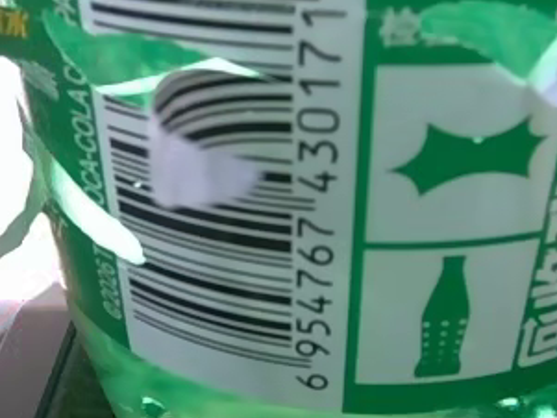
Query: What's the range from the camera to the spot at pixel (467,380)? Tell me briefly.
Result: Close to 6cm.
Query: Straight-line distance, the spot at pixel (4,380) to the spot at pixel (443,69)? Tell me briefly.
Result: Roughly 5cm.
Query: Would you say the spot at pixel (4,380) lies more than 4.1cm from where the camera is? Reply YES or NO.
Result: YES
Query: What's the camera's distance to the spot at pixel (365,319)? Tell me briefly.
Result: It's 6cm away.
